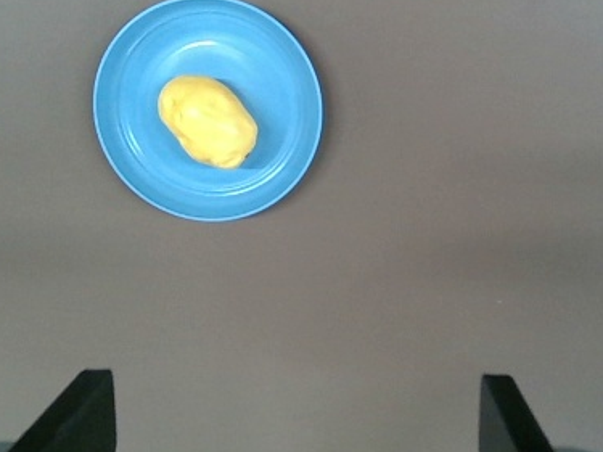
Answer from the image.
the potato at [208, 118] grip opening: 6 cm
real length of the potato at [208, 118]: 9 cm
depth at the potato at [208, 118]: 51 cm
